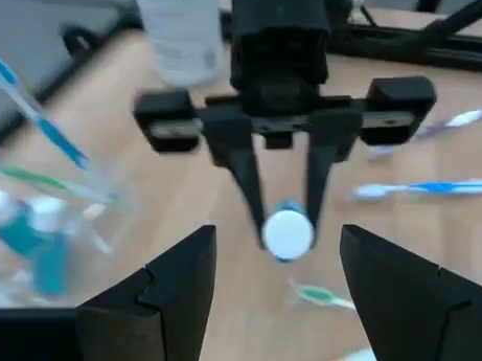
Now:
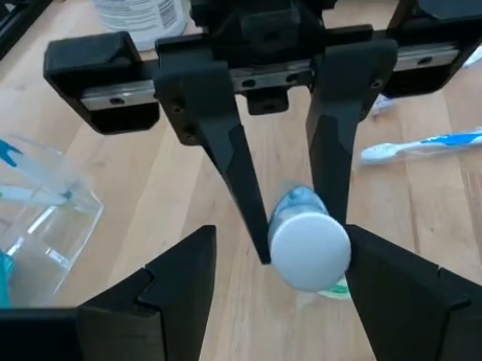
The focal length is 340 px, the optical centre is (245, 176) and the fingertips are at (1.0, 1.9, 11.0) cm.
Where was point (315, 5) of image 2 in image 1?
[312, 81]
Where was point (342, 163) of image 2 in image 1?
[318, 186]
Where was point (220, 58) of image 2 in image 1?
[246, 110]
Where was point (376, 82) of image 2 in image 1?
[350, 134]
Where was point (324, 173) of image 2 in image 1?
[308, 192]
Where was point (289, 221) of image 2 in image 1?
[275, 216]
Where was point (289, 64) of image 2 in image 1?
[293, 117]
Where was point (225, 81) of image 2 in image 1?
[248, 126]
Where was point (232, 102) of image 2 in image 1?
[250, 139]
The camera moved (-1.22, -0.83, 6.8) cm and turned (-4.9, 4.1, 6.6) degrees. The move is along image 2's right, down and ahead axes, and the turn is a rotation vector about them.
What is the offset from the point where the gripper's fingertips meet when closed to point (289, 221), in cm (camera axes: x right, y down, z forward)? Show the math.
Same point in image 1: (275, 216)
Lens distortion: small
With the camera's turn undone = (275, 216) rotated by (4.9, -4.1, -6.6) degrees = (253, 184)
Disparity in y = 184 - 221 = -37 px
Pixels from centre = 184 - 176 = 8 px
Depth = (focal length × move down - pixels from centre × move ahead) / disparity = (340 × (-0.83) - 8 × 6.8) / (-37) = (-282.2 - 54.4) / (-37) = -336.6 / (-37) = 9.1 cm
Right of the camera = (x - centre x) × depth / focal length = (289 - 245) × 9.1 / 340 = 1.2 cm
Down from the camera = (y - centre y) × depth / focal length = (221 - 176) × 9.1 / 340 = 1.2 cm
Offset = (right, down, depth) - fingertips = (1.2, 1.2, 9.1) - (1.0, 1.9, 11.0) = (0.2, -0.7, -1.9) cm
Between the fingers? maybe
